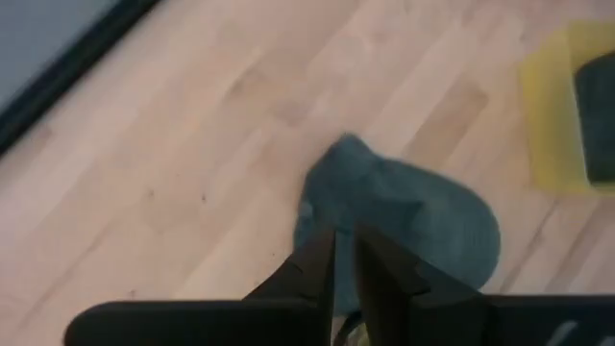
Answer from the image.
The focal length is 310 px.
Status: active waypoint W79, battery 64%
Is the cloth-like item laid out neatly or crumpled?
It looks loosely crumpled.
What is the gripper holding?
Nothing that can be clearly seen.
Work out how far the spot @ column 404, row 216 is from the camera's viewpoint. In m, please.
0.286
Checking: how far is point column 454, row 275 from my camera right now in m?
0.300
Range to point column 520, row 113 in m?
0.372
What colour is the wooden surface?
The wooden surface is a light pinkish tan.
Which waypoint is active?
Waypoint W79.
